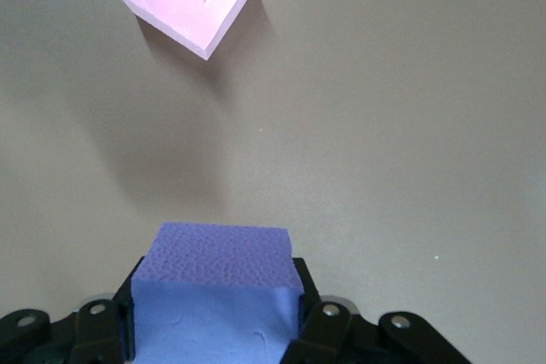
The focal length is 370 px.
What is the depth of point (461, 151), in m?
0.28
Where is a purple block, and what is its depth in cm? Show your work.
Pixel: (217, 290)
Opposite edges: (133, 297), (297, 299)
Apparent size = sqrt((297 - 133)^2 + (299 - 297)^2) = 164 px
Physical size ≈ 5.5 cm
Depth = focal length * physical size / apparent size = 370 * 5.5 / 164 = 12.4 cm
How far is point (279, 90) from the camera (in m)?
0.27
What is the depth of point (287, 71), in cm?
26.4
